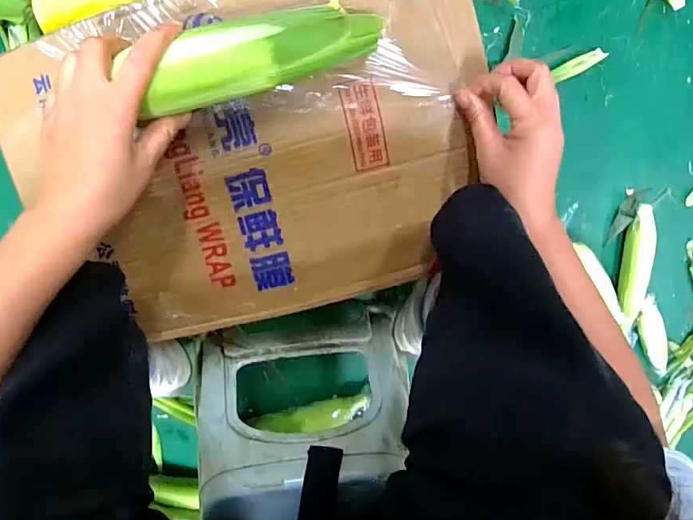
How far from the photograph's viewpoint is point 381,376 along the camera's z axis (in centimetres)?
57.3

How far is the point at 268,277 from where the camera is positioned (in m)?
0.429

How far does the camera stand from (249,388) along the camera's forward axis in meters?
0.731

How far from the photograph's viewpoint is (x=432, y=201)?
429mm

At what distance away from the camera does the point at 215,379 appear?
578 mm

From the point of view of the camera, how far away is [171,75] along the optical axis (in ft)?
0.957

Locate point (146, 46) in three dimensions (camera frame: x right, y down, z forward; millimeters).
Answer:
(-125, -139, 274)

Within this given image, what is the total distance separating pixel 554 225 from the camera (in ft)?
1.236

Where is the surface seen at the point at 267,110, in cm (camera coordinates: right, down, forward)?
(-6.0, -11.8, 37.2)

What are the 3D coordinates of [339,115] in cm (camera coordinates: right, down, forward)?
(-0.3, -11.6, 38.5)

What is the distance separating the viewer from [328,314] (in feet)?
2.226

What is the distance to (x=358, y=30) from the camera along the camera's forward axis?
331 mm
